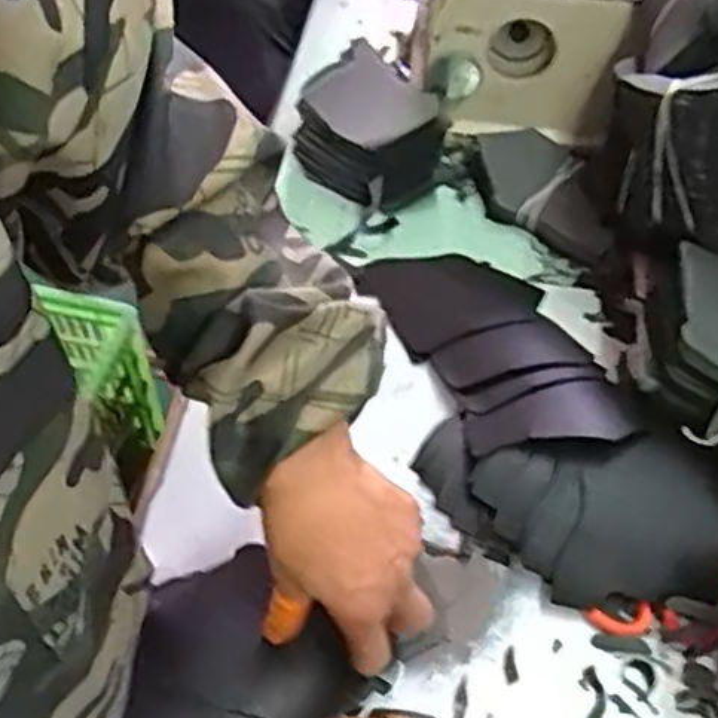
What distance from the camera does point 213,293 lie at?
41.6 cm

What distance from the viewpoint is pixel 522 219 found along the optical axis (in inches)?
30.69

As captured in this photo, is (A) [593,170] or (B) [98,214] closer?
(B) [98,214]

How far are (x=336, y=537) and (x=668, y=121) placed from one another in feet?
1.205

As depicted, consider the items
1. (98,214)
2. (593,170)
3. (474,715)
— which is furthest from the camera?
(593,170)

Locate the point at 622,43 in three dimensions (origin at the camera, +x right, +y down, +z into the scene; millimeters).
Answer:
(220, -262, 774)

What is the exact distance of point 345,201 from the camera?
79.3cm

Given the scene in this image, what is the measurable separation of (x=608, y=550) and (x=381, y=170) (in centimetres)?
36.6

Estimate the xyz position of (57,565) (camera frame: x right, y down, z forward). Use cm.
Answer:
(-12.7, 8.7, 37.5)

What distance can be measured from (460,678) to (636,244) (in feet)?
1.272

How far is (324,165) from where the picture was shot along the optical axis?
30.91 inches

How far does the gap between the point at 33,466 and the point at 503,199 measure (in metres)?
0.515

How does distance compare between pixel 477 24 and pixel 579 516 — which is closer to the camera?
pixel 579 516

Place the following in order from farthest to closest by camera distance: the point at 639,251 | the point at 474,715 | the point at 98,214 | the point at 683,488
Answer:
the point at 639,251, the point at 683,488, the point at 474,715, the point at 98,214

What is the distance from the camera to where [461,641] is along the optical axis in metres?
0.544

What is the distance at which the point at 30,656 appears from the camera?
362 mm

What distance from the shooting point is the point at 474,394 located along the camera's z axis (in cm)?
64.0

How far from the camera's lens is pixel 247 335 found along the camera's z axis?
40.0cm

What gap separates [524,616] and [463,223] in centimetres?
35.9

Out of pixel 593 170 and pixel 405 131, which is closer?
pixel 405 131

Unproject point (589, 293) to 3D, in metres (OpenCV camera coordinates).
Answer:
(0.184, -0.051, 0.724)

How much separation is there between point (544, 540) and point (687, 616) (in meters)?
0.096

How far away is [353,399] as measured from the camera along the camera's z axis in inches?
16.34
